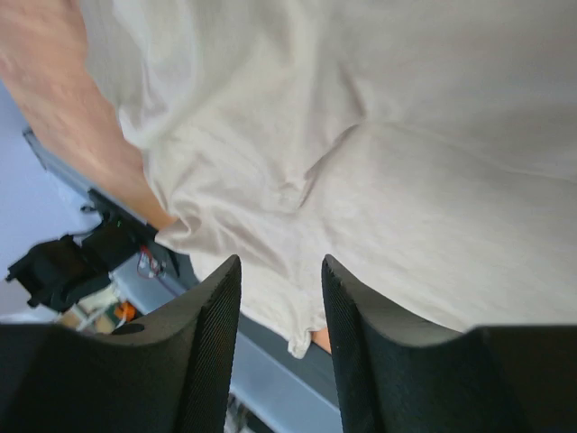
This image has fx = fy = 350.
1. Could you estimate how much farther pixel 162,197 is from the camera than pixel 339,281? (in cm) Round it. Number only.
24
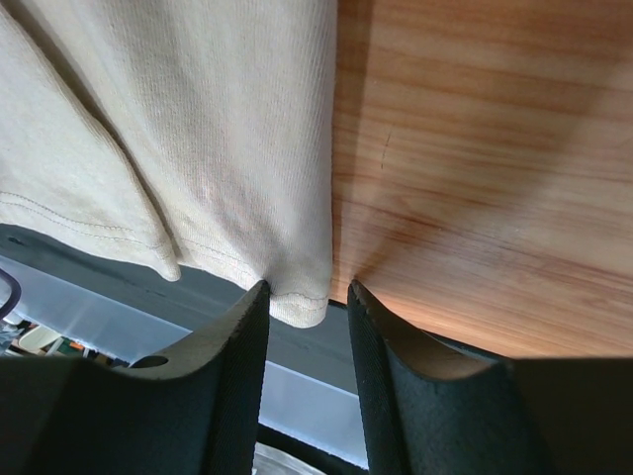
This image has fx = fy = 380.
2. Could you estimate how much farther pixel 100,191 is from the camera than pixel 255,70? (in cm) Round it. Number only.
6
